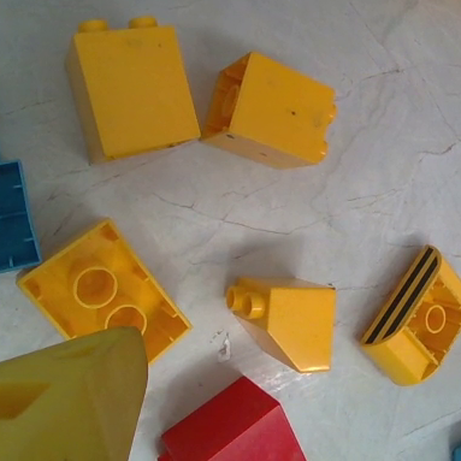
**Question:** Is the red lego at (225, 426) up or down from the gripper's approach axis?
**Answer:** down

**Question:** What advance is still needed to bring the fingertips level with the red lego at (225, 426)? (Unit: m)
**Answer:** ~0.043 m

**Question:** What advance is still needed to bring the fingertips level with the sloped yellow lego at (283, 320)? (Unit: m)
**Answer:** ~0.062 m

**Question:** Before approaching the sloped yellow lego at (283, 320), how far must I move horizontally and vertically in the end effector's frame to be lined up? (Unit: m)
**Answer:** left by 0.008 m, then down by 0.051 m

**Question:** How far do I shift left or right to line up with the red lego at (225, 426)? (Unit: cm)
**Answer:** left by 2.8 cm

